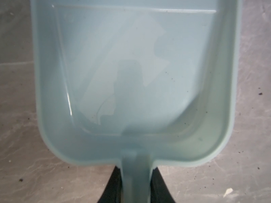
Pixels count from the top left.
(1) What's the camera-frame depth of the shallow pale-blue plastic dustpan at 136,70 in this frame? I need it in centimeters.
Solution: Close to 9.1 cm.
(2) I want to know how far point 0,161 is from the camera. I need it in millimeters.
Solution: I'd estimate 106 mm.
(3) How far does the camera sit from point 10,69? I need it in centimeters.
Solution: The depth is 8.7 cm.
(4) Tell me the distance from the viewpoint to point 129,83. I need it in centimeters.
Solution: 9.3 cm or so.
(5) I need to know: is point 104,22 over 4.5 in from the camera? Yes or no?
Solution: No
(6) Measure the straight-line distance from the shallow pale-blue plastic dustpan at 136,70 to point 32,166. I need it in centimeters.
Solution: Estimated: 12.8 cm.
